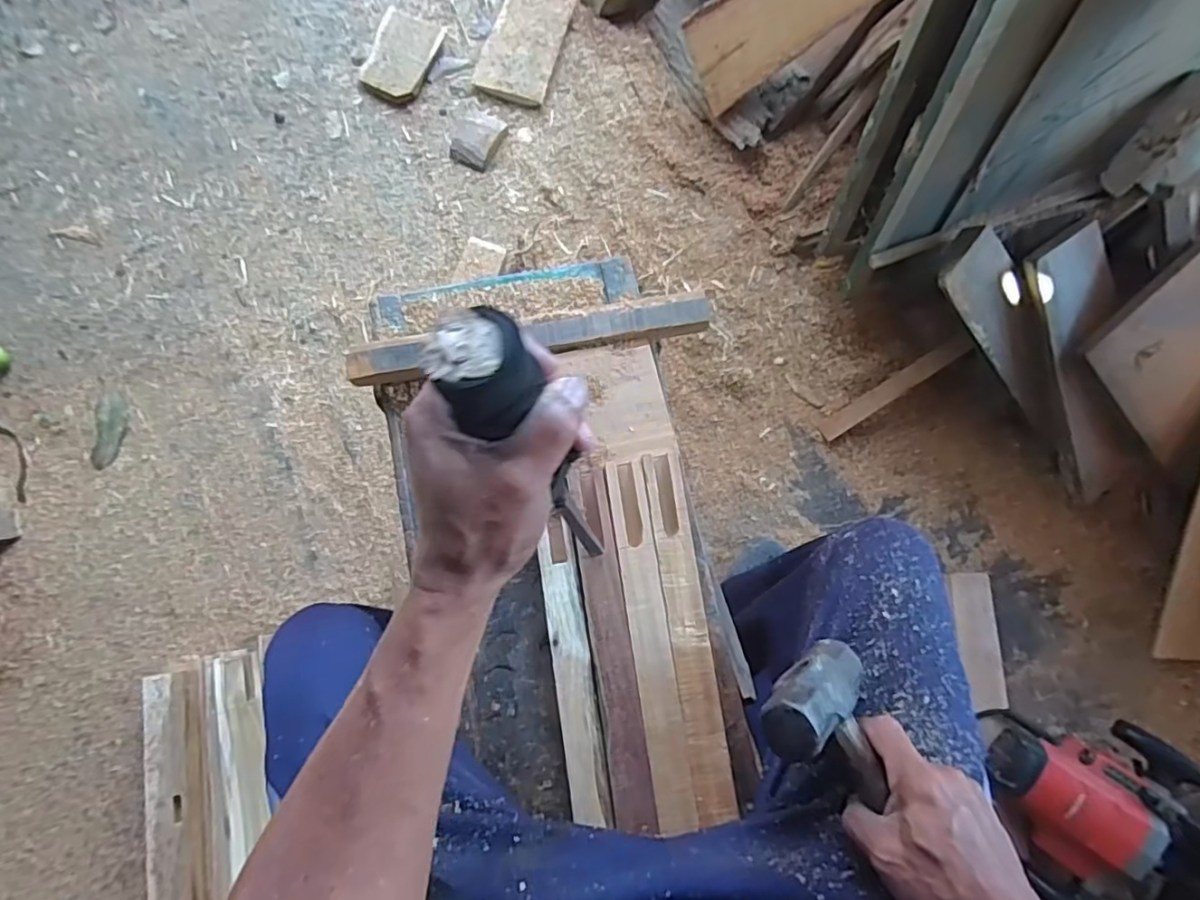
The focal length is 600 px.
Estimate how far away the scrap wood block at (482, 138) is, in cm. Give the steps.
Edge pixels: (486, 114), (461, 164)
Actual size ≈ 10.3 cm
Size in the image = √((486 - 461)² + (164 - 114)²) = 56 px
Distance = focal length · actual size / size in the image = 600 · 10.3 / 56 = 110.4 cm
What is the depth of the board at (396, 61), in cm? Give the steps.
Edge pixels: (418, 17), (383, 99)
Actual size ≈ 16.5 cm
Size in the image = √((418 - 383)² + (99 - 17)²) = 89 px
Distance = focal length · actual size / size in the image = 600 · 16.5 / 89 = 111.2 cm
